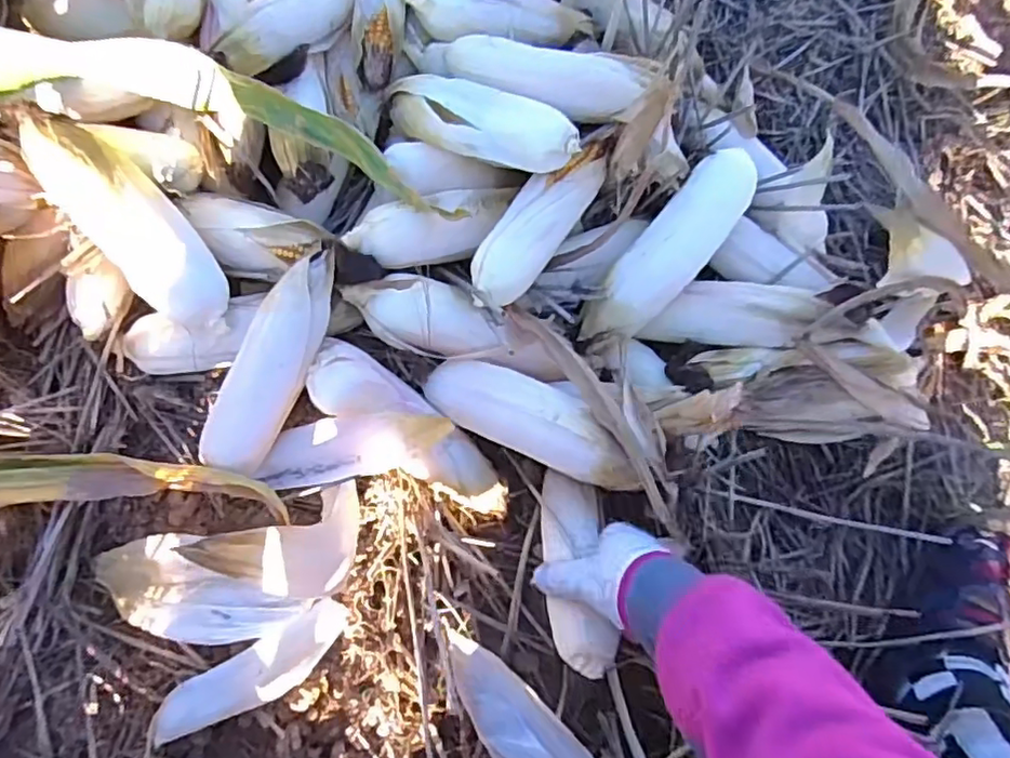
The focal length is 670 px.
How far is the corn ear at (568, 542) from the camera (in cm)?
55.2
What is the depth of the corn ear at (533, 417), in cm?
57.3
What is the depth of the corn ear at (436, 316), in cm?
59.5
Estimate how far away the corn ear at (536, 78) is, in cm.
64.9
